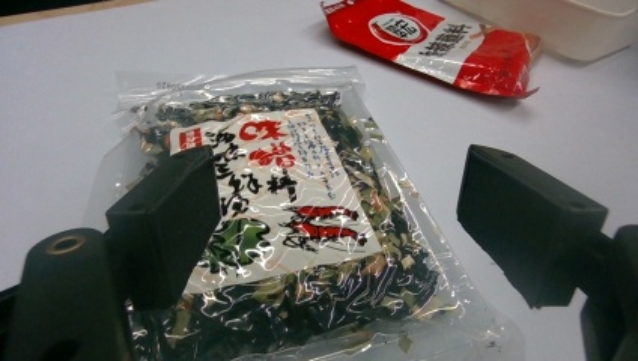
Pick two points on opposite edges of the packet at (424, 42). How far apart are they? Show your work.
Actual size ≈ 19.7 cm
Edges: (327, 17), (529, 70)
Apparent size = √((529 − 327)² + (70 − 17)²) = 209 px
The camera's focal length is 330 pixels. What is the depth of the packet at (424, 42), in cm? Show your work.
Distance = focal length × actual size ÷ apparent size = 330 × 19.7 ÷ 209 = 31.1 cm
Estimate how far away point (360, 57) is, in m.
0.320
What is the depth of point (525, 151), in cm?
24.4
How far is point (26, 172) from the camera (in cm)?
19.4
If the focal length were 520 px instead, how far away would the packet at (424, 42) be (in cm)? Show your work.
Distance = focal length × actual size ÷ apparent size = 520 × 19.7 ÷ 209 = 49.0 cm
